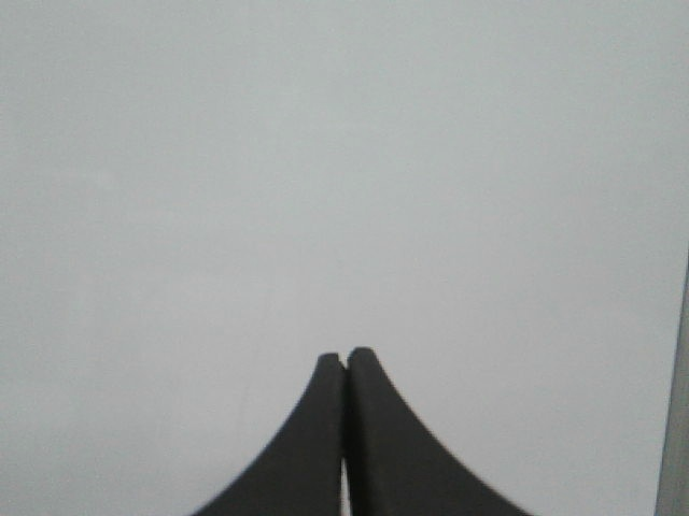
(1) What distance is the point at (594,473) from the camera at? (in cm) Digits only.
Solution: 32
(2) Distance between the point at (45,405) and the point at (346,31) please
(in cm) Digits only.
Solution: 27
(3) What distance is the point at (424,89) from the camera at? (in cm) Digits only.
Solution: 30
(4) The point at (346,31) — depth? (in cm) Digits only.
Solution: 30
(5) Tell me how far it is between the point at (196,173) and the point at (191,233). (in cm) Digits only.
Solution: 3
